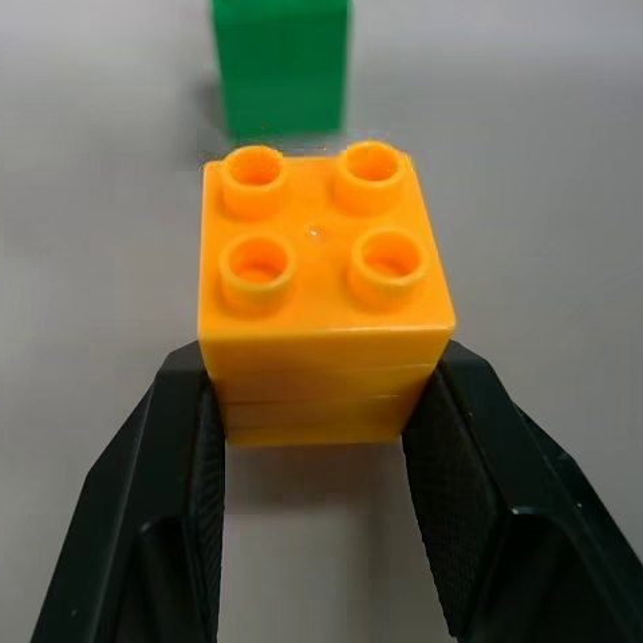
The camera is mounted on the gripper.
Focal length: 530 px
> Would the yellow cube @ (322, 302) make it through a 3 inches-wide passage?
yes
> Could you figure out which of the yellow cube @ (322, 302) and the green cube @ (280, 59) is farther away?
the green cube
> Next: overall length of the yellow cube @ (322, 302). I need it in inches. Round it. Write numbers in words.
two inches
